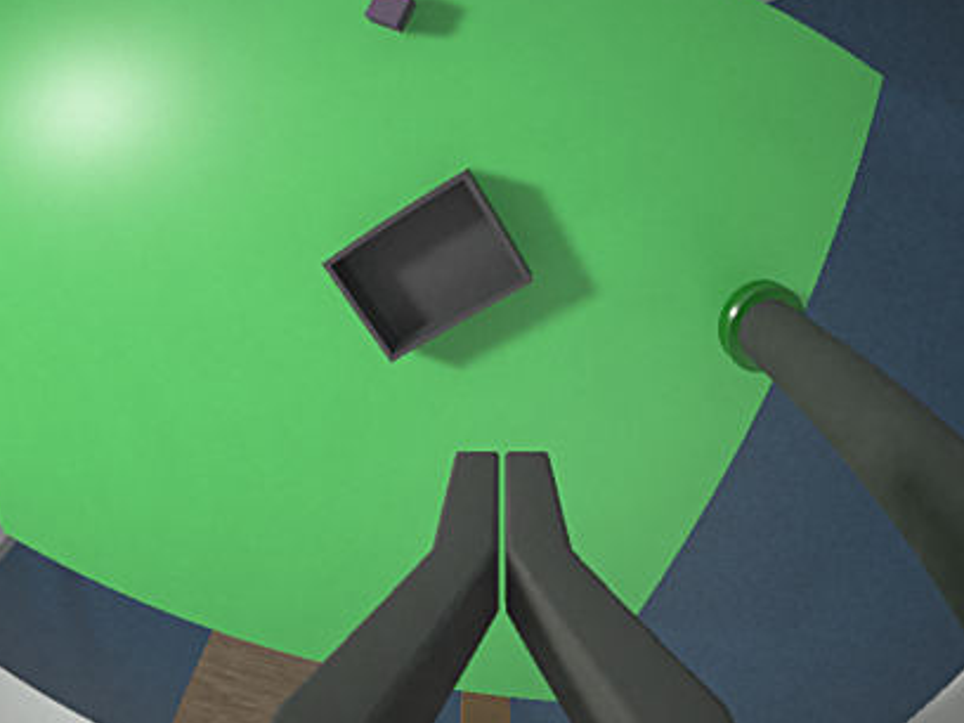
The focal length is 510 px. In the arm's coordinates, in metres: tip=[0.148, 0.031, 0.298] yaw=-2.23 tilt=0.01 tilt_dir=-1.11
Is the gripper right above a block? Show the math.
Block: pixel (391, 8)
Going straight down, the gripper lands at: (500, 237)
Gap right in the image ≈ -0.084 m
Gap up in the image ≈ 0.193 m
Image right, in the arm's axes = (cos(yaw), sin(yaw)) = (cos(-2.23), sin(-2.23)) = (-0.612, -0.790)
Image up, in the arm's axes = (-sin(yaw), cos(yaw)) = (0.790, -0.612)
Move = gap right × image right + gap up × image up = -0.084 × (-0.612, -0.790) + 0.193 × (0.790, -0.612) = (0.204, -0.052) m
Target = tip + move = (0.148, 0.031) + (0.204, -0.052) = (0.352, -0.021) m
Length of the move = √(0.204² + (-0.052)²) = 0.211 m
Lined up (within 0.02 m)? 0.211 ≥ 0.02, so no
